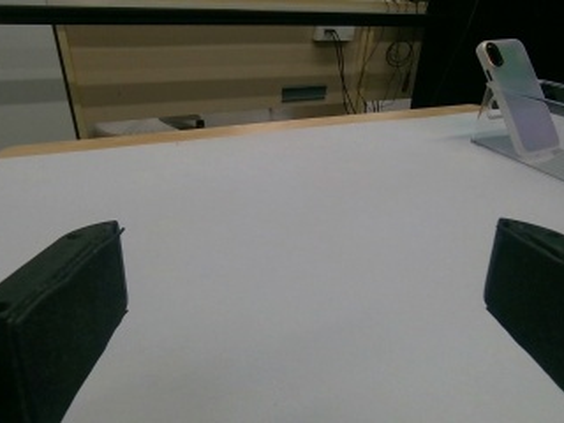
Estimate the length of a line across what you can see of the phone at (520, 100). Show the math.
True span ≈ 15.1 cm
Opposite edges: (497, 41), (543, 158)
Span in pixels = sqrt((543 - 497)^2 + (158 - 41)^2) = 126 px
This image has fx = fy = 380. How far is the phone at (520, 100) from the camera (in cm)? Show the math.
Depth = focal length * true span / span in pixels = 380 * 15.1 / 126 = 45.5 cm
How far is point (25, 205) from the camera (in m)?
0.31
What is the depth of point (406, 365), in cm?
19.2
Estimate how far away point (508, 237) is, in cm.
9.1
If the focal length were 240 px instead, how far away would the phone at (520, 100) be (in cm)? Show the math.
Depth = focal length * true span / span in pixels = 240 * 15.1 / 126 = 28.8 cm
